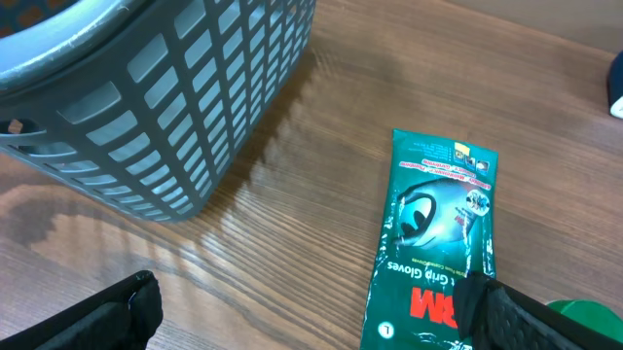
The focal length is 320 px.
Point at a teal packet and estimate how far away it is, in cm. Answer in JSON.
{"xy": [435, 243], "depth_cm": 35.3}
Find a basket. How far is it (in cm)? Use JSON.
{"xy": [130, 115], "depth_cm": 16.9}
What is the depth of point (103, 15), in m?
0.127
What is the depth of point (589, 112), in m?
0.480
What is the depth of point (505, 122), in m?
0.460
